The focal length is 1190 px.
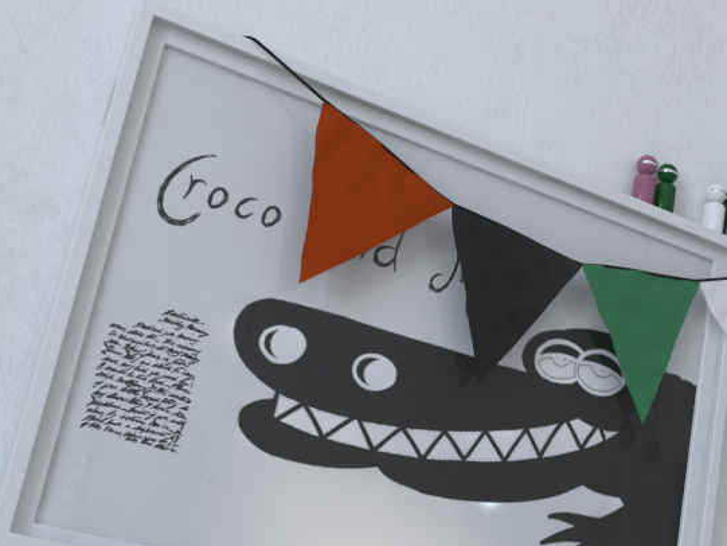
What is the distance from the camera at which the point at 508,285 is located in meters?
1.18

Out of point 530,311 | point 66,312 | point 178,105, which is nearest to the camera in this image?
point 66,312

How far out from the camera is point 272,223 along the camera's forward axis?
1.11 meters

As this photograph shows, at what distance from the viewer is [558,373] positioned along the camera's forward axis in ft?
3.93

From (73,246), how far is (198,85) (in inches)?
7.6

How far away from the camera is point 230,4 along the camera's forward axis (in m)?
1.17

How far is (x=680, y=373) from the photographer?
1.26 m

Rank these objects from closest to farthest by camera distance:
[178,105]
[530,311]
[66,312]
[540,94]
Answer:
[66,312] → [178,105] → [530,311] → [540,94]

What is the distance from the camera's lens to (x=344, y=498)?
1.08 metres

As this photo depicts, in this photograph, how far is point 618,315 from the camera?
4.02 ft

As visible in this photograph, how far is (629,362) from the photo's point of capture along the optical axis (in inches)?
48.0

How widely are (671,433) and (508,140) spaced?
0.36 metres

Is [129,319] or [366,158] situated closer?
[129,319]

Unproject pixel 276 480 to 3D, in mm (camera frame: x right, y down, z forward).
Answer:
(-77, 183, 1055)

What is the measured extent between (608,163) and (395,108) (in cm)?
27

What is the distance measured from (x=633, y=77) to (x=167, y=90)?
548mm

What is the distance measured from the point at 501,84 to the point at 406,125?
0.48ft

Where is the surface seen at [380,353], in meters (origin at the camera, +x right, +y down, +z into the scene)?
(0.02, 0.08, 1.12)

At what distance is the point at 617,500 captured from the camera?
1193 millimetres

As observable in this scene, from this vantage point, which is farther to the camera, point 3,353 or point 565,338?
point 565,338

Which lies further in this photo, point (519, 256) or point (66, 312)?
point (519, 256)

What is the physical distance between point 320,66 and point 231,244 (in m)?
0.22

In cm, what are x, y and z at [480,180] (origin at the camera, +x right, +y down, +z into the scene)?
(12, -9, 121)
